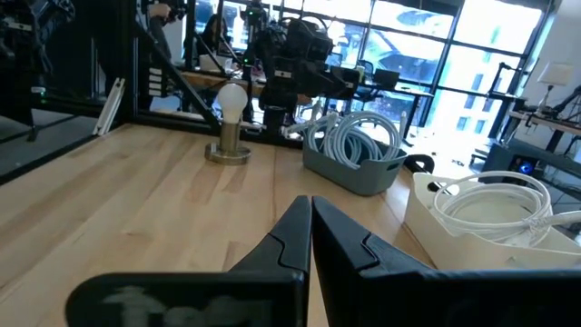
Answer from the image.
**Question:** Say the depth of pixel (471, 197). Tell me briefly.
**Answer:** Maybe 18.1 inches.

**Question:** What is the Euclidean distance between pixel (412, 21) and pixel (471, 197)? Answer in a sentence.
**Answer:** It's about 152.9 inches.

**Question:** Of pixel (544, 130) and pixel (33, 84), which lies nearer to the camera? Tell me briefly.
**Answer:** Looks like pixel (33, 84).

